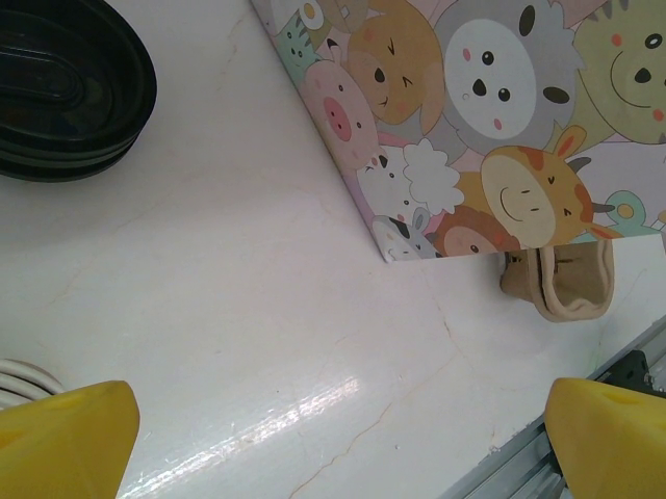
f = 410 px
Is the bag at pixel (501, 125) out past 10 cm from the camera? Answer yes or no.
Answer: yes
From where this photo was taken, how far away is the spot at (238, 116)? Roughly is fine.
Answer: It's roughly 26 cm from the lens.
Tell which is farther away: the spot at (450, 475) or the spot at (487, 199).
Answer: I'd go with the spot at (450, 475).
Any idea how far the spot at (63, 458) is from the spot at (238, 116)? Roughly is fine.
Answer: roughly 22 cm
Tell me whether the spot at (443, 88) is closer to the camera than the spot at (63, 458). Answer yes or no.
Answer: no
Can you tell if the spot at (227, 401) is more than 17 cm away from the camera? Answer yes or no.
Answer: yes
